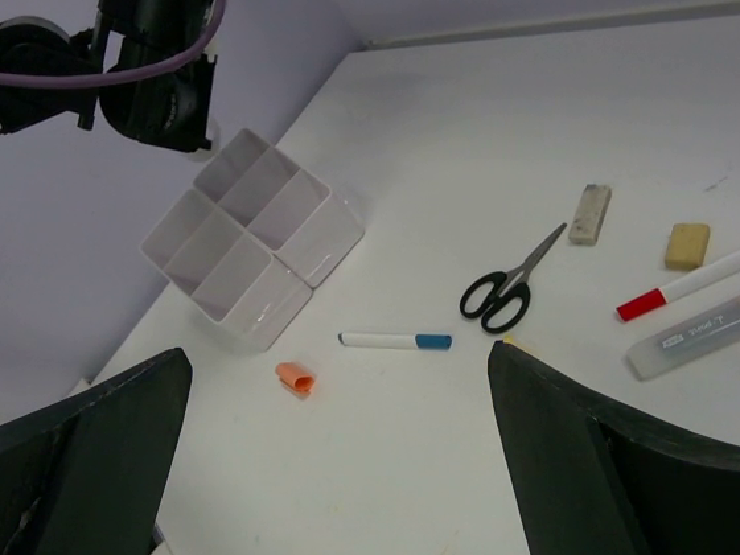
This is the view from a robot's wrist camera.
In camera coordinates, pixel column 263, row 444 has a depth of 49.7 centimeters.
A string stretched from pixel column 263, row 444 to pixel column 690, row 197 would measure 42.0 centimeters.
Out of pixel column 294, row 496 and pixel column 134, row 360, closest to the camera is pixel column 294, row 496.
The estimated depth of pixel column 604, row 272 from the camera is 39.9 centimeters.
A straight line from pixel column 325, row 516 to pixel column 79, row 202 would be 56.7 centimeters long.
